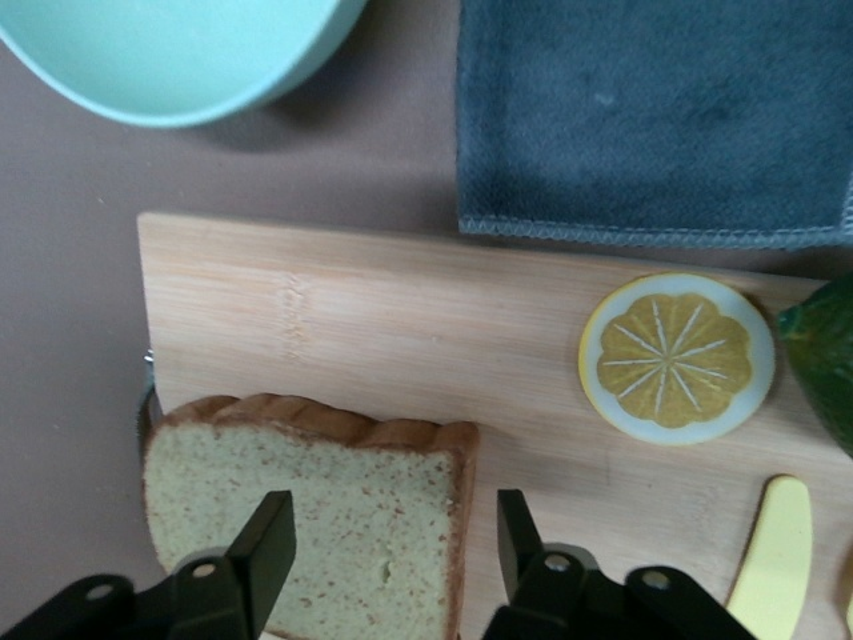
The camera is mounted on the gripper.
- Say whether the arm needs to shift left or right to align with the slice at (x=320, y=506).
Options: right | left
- left
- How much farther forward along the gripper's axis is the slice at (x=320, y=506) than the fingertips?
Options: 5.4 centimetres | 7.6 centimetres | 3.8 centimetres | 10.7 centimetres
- 3.8 centimetres
